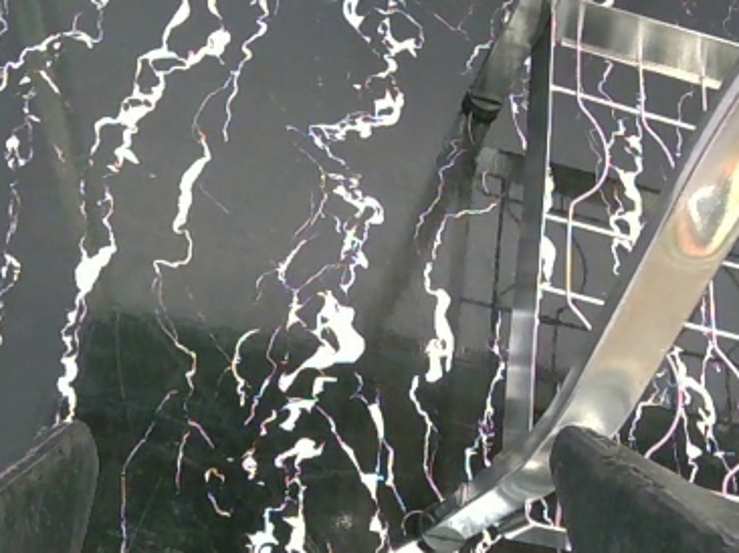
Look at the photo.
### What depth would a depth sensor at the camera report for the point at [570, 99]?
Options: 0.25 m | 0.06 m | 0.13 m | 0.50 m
0.50 m

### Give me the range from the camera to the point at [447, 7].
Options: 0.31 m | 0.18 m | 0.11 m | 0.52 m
0.52 m

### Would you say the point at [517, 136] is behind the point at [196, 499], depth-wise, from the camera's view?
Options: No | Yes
Yes

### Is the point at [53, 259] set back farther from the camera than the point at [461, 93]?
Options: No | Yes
No

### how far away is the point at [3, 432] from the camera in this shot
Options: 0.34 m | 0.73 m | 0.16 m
0.34 m

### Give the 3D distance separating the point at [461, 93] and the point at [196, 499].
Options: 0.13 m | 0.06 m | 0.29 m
0.29 m

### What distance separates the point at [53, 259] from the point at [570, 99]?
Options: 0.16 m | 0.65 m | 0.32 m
0.32 m

